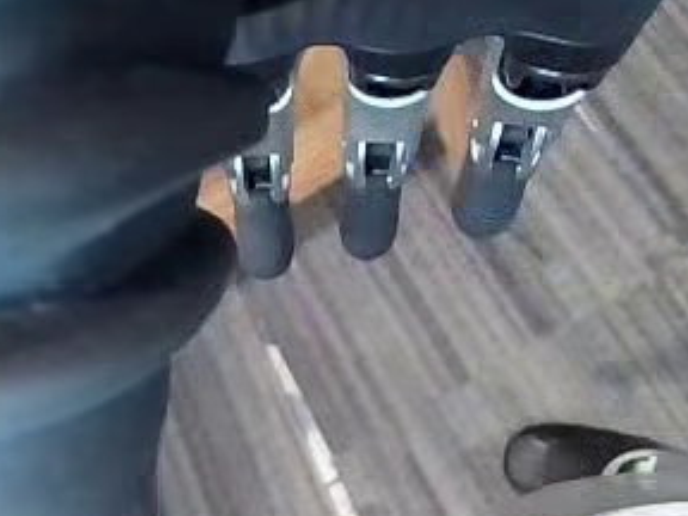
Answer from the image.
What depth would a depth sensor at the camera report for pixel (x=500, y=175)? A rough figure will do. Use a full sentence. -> In this image, the depth of pixel (x=500, y=175) is roughly 0.16 meters.
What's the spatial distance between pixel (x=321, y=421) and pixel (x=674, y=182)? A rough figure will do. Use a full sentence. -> The segment joining pixel (x=321, y=421) and pixel (x=674, y=182) has a length of 0.35 meters.
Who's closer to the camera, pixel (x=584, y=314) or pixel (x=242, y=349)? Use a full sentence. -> Pixel (x=584, y=314) and pixel (x=242, y=349) differ in depth, and the closer of them is pixel (x=584, y=314).
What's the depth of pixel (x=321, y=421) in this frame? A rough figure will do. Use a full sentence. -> The z-distance from the camera to pixel (x=321, y=421) is 0.64 meters.
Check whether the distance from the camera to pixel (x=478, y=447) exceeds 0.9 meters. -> No.
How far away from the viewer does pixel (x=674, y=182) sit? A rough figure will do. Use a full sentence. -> Measured from the camera, pixel (x=674, y=182) is 0.59 meters away.
